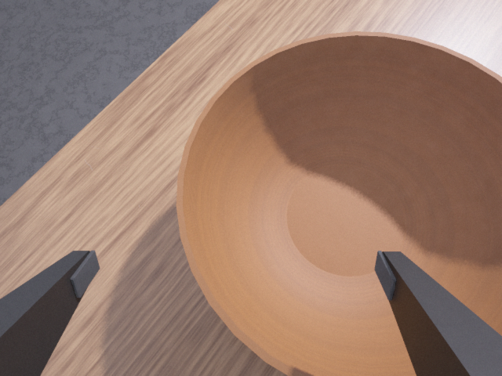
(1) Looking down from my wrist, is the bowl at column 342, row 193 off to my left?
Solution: no
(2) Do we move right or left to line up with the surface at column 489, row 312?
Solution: right
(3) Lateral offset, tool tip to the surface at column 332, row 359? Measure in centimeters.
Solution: right 4.1 cm
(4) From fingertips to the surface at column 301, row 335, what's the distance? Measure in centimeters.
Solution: about 7.4 cm
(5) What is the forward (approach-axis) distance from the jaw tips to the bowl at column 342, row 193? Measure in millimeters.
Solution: about 104 mm
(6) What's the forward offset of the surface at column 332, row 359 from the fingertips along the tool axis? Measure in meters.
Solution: about 0.011 m
